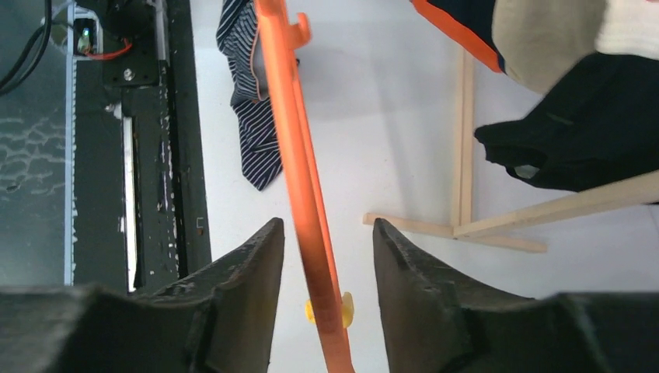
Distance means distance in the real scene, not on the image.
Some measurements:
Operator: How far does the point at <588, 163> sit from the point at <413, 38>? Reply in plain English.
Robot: Going straight from the point at <413, 38> to the point at <588, 163> covers 38.8 cm.
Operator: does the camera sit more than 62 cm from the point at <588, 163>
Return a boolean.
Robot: False
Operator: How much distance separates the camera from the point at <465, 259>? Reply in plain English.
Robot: The range from the camera to the point at <465, 259> is 47.6 cm.
